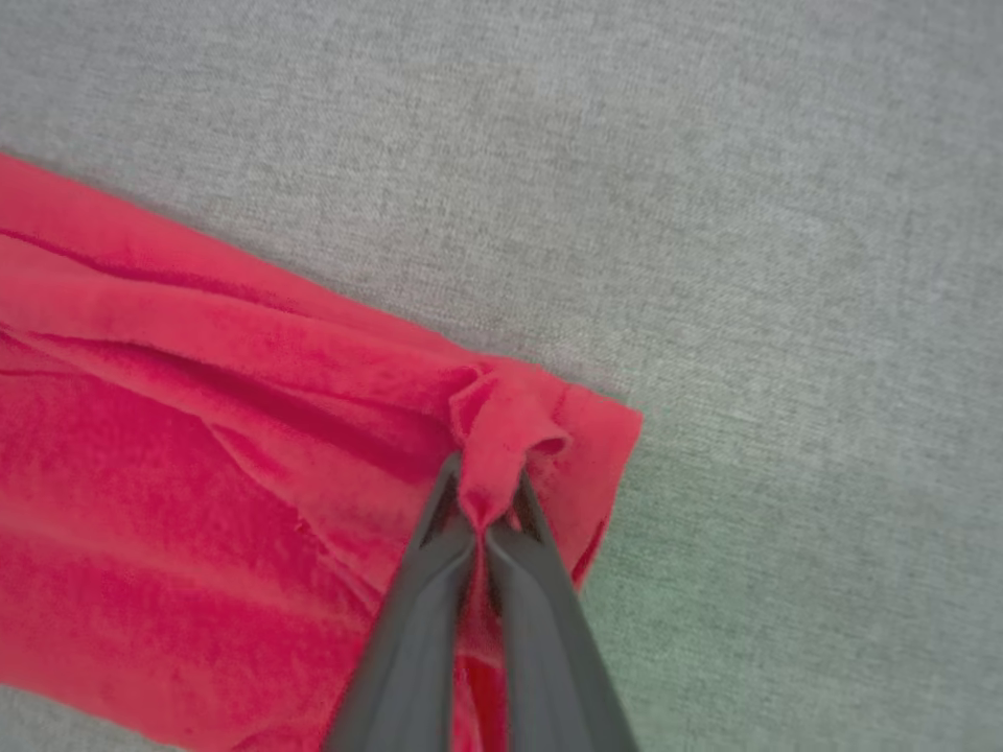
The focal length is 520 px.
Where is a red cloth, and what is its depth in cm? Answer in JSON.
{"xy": [132, 435], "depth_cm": 12.4}
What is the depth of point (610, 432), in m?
0.116
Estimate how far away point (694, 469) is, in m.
0.123
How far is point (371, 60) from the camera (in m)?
0.138
